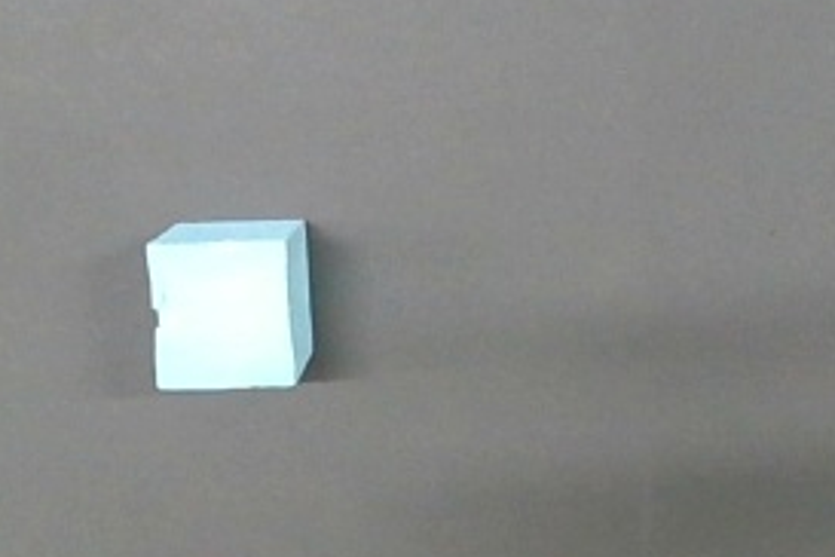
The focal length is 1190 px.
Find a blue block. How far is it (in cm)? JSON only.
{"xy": [230, 280], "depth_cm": 48.4}
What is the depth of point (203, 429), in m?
0.566
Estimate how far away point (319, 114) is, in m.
0.527
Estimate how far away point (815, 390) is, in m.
0.555
